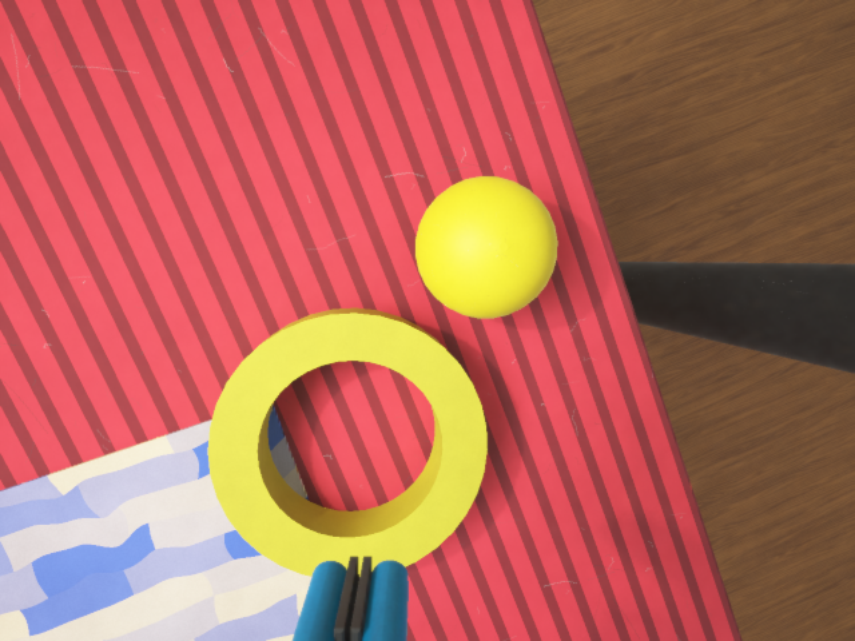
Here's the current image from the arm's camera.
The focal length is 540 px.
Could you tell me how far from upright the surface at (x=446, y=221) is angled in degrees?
41
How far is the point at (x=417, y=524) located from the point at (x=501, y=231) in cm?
12.9
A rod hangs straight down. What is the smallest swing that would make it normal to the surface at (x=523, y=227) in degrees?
22
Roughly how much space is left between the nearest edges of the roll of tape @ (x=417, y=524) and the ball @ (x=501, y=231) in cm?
1.4
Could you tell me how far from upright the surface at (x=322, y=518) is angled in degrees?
0
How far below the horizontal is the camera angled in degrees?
81
